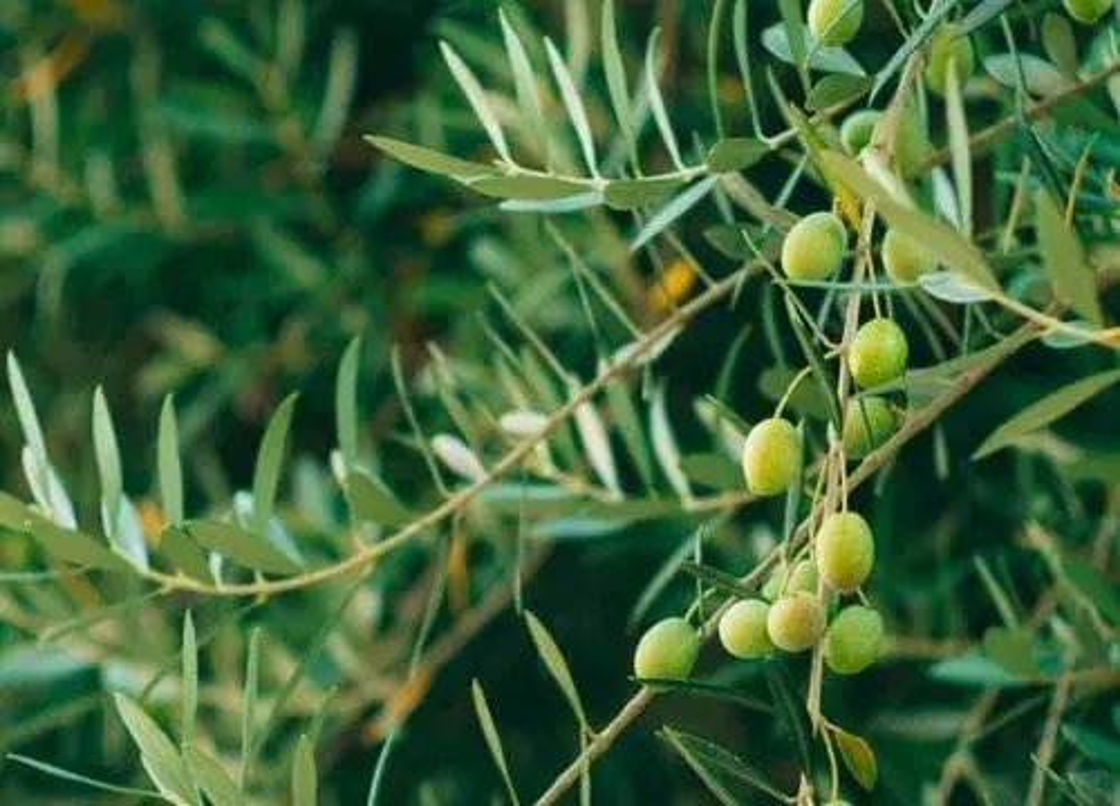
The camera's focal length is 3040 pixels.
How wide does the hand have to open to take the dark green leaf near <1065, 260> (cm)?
1 cm
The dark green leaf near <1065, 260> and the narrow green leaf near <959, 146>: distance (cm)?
8 cm
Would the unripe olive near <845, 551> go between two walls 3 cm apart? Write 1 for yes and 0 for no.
1
